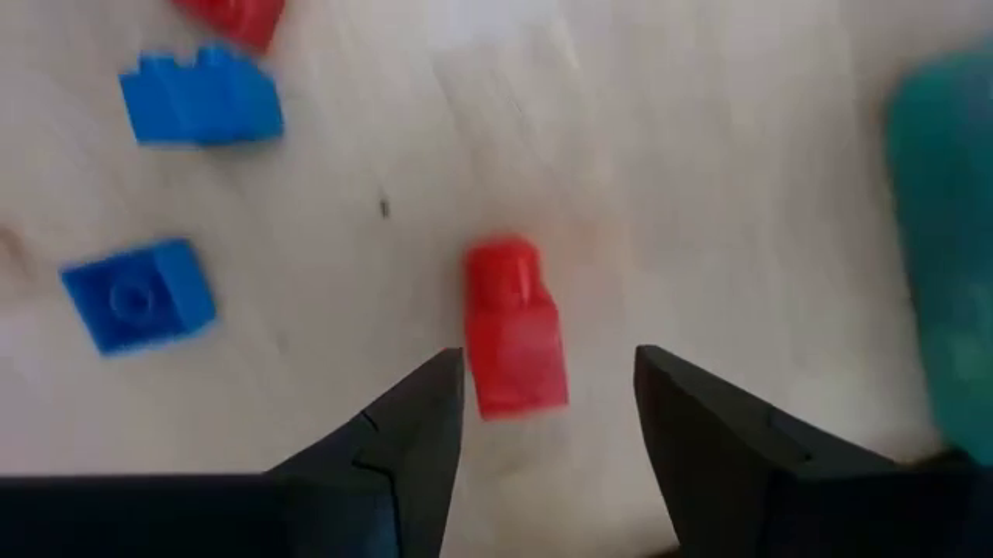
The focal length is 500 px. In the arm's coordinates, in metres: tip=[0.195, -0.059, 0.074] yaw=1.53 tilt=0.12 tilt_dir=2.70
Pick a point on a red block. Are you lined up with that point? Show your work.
Red block: pixel (515, 329)
Where the gripper would land: (523, 297)
Offset right in the picture ≈ -0.003 m
Offset up in the picture ≈ -0.010 m
Picture right, in the arm's axes = (cos(yaw), sin(yaw)) = (cos(1.53), sin(1.53)) = (0.041, 0.999)
Picture up, in the arm's axes = (-sin(yaw), cos(yaw)) = (-0.999, 0.041)
Move = offset right × picture right + offset up × picture up = -0.003 × (0.041, 0.999) + (-0.010) × (-0.999, 0.041) = (0.010, -0.003) m
Target = tip + move = (0.195, -0.059) + (0.010, -0.003) = (0.205, -0.062) m
Distance to move = √(0.010² + (-0.003)²) = 0.010 m
Lined up (within 0.02 m)? 0.010 < 0.02, so yes
